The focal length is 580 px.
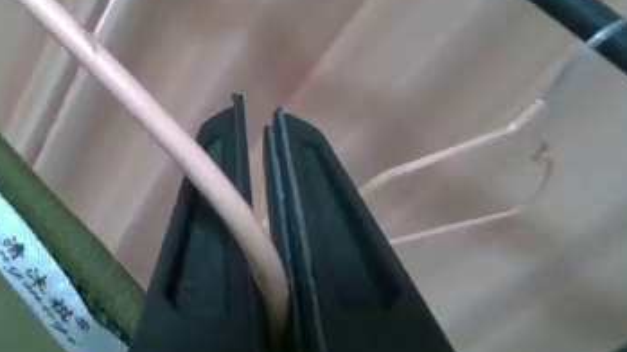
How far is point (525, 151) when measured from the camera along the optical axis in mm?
695

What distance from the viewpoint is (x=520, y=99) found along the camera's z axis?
2.200 ft

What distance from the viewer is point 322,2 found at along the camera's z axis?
0.668 meters

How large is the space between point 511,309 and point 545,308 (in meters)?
0.038

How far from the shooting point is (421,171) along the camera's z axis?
2.424 feet

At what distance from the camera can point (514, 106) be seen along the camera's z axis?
2.218 feet

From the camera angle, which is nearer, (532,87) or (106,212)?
(532,87)

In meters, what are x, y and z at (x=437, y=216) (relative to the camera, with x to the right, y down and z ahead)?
(0.150, 0.049, 0.759)

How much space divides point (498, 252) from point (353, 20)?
0.332 m

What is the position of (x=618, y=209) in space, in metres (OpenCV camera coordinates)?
(0.325, 0.035, 0.691)

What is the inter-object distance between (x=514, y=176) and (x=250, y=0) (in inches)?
14.49

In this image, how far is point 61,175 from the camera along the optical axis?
912 millimetres

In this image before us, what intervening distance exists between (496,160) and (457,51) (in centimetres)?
13.7

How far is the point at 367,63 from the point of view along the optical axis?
695mm

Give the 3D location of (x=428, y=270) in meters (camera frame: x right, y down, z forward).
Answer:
(0.145, 0.122, 0.795)

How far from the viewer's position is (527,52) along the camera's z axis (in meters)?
0.644

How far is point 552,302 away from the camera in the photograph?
76.6 cm

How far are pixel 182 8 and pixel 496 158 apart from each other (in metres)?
0.418

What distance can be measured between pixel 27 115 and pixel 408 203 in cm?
60.0
